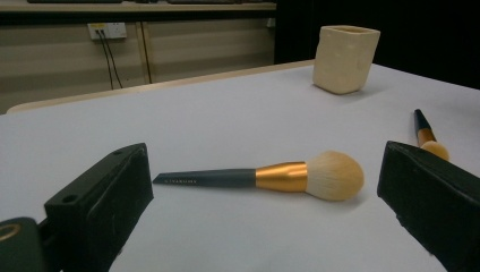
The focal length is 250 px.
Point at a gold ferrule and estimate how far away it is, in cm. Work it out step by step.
Pixel: (282, 177)
Opposite edges: (256, 176), (306, 176)
Apparent size = 306 - 256 = 50 px
True size ≈ 4.4 cm
Depth = focal length * true size / apparent size = 250 * 4.4 / 50 = 22.0 cm
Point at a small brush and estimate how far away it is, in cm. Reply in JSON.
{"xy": [327, 177], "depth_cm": 21.0}
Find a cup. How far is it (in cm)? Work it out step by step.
Pixel: (349, 42)
Opposite edges: (315, 53), (370, 64)
Apparent size = sqrt((370 - 315)^2 + (64 - 53)^2) = 56 px
True size ≈ 9.7 cm
Depth = focal length * true size / apparent size = 250 * 9.7 / 56 = 43.3 cm
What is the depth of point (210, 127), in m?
0.336
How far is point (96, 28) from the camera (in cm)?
121.3
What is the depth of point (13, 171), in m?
0.247
